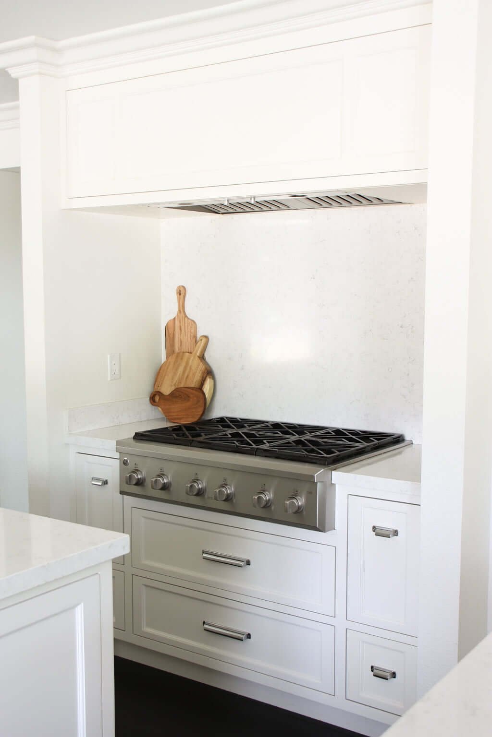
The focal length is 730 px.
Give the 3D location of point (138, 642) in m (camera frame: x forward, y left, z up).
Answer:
(2.80, 0.41, -1.05)

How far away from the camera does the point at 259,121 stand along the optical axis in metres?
2.44

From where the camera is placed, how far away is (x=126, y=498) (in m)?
2.82

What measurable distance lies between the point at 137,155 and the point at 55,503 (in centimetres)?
142

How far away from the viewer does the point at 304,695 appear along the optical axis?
2373 mm

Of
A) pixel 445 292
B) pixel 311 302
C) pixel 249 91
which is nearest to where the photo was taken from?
pixel 445 292

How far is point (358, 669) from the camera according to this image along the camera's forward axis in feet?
7.43

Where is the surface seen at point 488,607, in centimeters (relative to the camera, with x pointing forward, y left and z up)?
(234, -78, -76)

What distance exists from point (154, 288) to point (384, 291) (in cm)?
114

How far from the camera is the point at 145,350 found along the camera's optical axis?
3.37 meters

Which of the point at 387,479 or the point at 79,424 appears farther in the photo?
the point at 79,424

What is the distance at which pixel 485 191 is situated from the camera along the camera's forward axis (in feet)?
6.53

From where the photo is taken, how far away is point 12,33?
263 cm

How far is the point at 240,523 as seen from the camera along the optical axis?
2482 mm

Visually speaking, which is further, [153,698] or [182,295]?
[182,295]

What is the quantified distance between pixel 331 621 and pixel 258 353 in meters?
1.22

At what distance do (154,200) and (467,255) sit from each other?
1281 millimetres

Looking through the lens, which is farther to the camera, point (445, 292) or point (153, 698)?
point (153, 698)

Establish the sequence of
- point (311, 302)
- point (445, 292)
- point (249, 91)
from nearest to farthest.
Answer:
point (445, 292), point (249, 91), point (311, 302)

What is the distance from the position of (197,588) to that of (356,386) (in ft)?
3.18

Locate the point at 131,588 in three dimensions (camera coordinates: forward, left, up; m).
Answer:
(2.81, 0.44, -0.84)

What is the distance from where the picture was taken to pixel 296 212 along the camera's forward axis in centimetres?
296

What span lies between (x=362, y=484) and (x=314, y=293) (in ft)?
3.24
